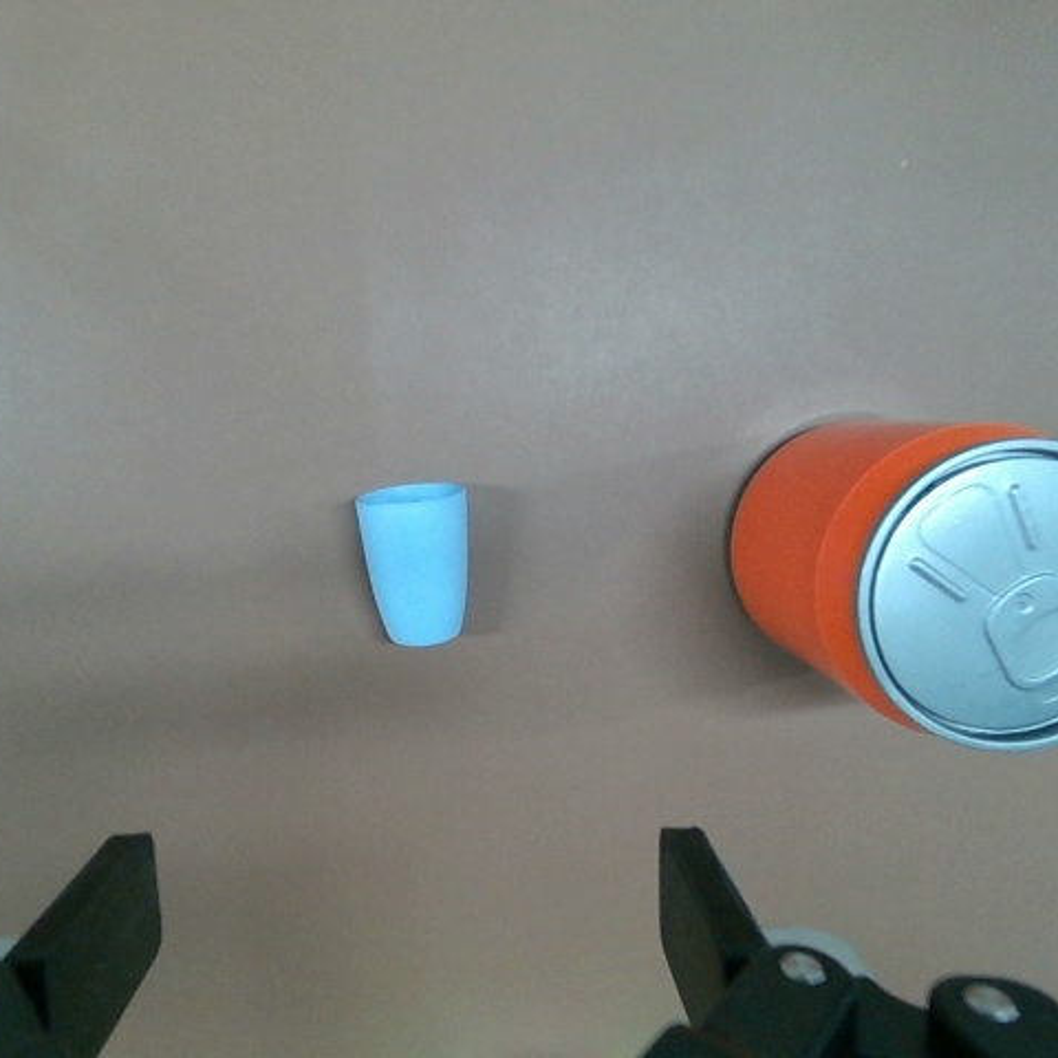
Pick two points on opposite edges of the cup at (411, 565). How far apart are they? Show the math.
Physical size ≈ 6.9 cm
Edge pixels: (366, 565), (466, 565)
Size in pixels = 466 - 366 = 100 px
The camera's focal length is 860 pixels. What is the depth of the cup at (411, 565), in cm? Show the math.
Depth = focal length · physical size / size in pixels = 860 · 6.9 / 100 = 59.3 cm
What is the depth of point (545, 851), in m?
0.677
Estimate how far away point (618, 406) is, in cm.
62.5
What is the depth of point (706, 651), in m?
0.651
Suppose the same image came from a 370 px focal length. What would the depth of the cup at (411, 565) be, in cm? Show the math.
Depth = focal length · physical size / size in pixels = 370 · 6.9 / 100 = 25.5 cm
